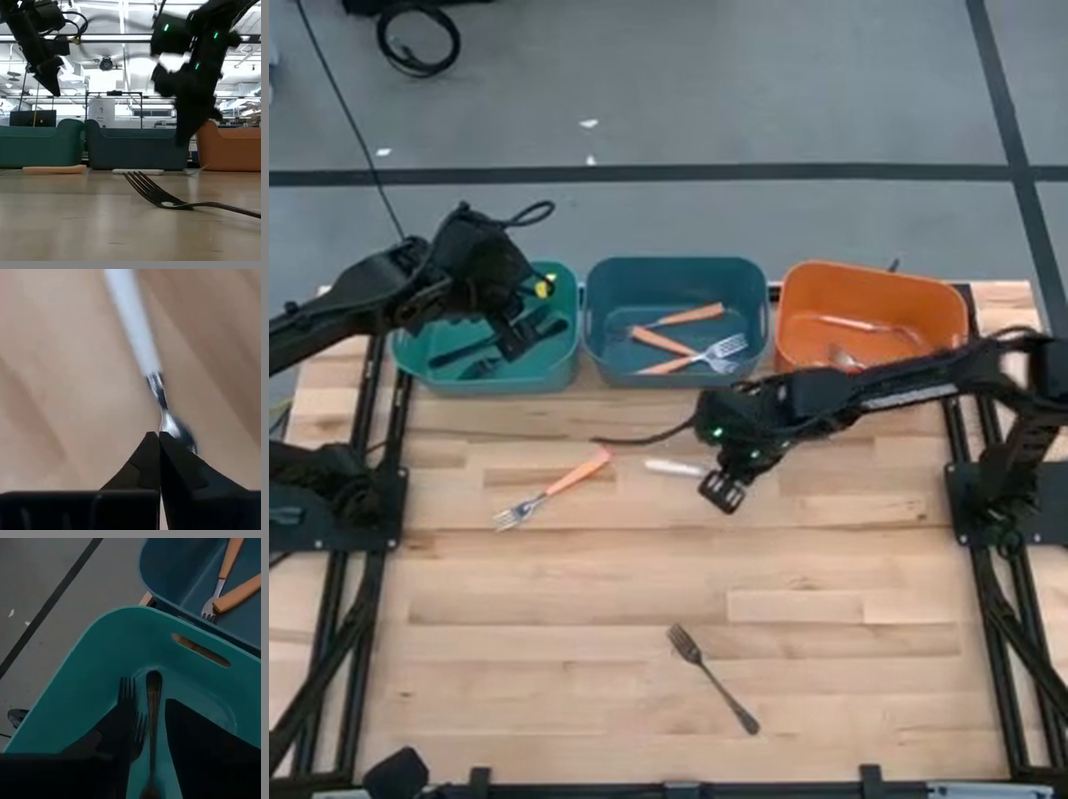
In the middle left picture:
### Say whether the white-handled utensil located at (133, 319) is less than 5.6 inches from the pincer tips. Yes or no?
yes

